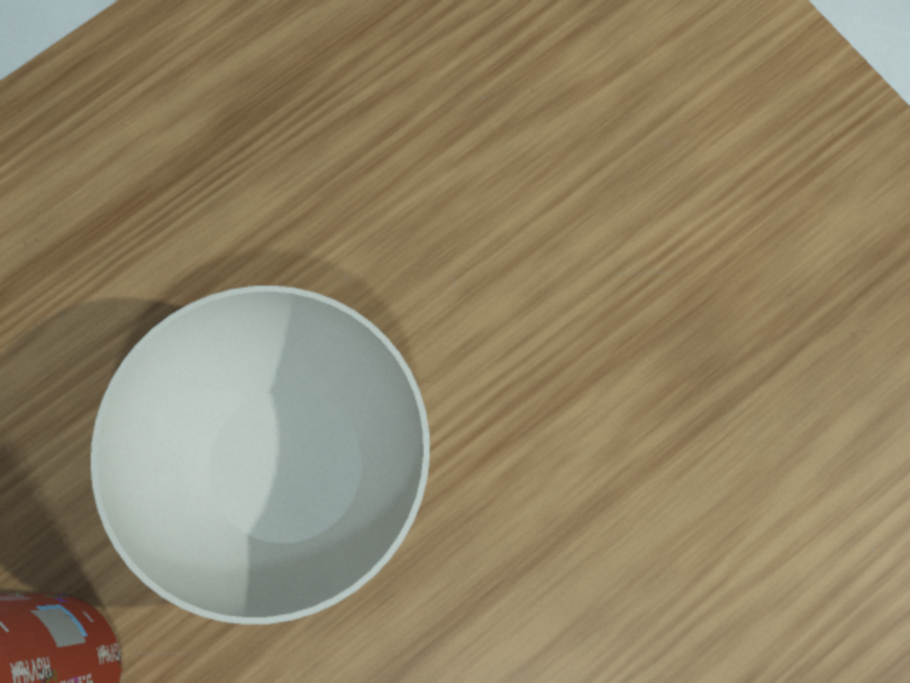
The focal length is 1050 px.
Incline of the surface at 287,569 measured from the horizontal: 52 deg
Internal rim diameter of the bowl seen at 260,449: 10.2 centimeters
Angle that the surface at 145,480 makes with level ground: 62 deg
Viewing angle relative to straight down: 13 deg
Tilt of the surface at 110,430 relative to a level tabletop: 83 deg
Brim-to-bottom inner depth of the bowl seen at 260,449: 4.9 centimeters
